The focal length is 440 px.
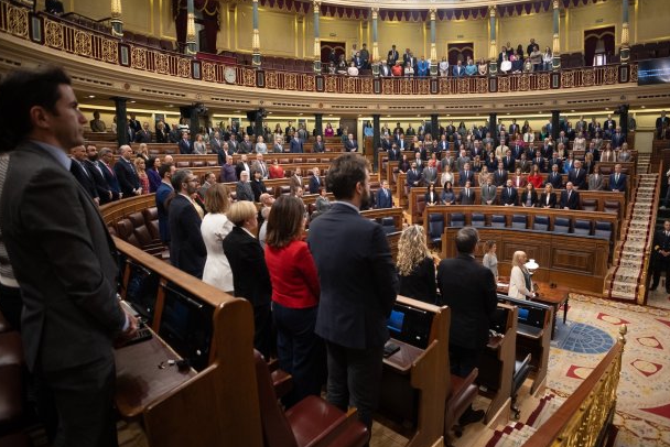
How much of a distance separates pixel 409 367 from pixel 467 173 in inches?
344

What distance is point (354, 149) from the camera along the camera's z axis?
13.1 meters

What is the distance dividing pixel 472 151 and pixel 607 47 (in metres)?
7.98

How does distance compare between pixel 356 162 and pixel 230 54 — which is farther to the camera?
pixel 230 54

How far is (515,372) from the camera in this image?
355cm

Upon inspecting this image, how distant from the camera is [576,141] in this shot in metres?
11.7

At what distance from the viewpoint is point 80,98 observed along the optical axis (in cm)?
1038

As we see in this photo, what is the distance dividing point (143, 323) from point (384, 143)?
12.2 metres

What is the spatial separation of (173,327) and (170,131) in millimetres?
10860

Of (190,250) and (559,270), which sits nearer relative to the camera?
(190,250)

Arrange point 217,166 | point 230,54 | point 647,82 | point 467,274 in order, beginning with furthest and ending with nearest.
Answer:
point 230,54, point 647,82, point 217,166, point 467,274

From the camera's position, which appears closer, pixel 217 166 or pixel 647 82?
pixel 217 166

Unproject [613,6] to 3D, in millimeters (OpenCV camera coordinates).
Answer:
(9863, -7703, 15238)

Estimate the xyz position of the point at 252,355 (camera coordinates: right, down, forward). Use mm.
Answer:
(-262, 423, 1403)

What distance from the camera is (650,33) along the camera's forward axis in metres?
14.7

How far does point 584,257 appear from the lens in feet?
23.2

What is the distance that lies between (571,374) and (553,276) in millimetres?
3307

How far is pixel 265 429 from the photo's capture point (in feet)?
5.00

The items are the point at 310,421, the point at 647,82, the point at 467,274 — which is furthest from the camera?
the point at 647,82

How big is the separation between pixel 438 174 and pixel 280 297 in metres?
9.05

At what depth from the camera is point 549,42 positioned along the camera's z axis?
16504 millimetres

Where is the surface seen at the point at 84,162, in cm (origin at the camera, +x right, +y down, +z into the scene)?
(-289, -70, 520)

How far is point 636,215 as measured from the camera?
853cm
